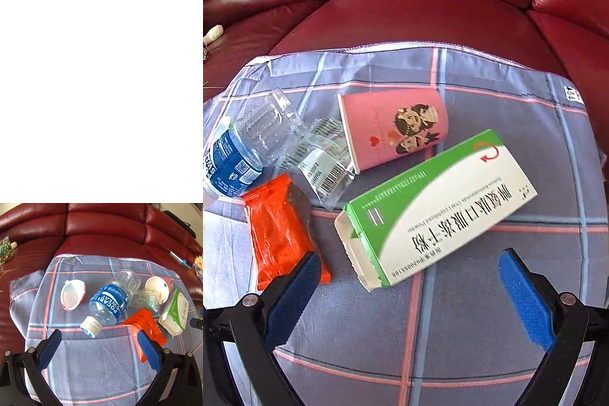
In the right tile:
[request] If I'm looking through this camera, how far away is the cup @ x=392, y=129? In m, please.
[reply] Looks like 0.169m.
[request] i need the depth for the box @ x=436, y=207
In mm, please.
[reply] 169mm from the camera.
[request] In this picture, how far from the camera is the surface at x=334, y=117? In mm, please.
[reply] About 238mm.
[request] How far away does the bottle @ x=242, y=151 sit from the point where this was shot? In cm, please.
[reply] Somewhere near 17.5cm.
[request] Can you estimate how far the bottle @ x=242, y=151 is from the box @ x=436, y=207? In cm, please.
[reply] 18.7cm or so.
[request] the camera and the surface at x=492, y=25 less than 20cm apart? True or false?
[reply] false
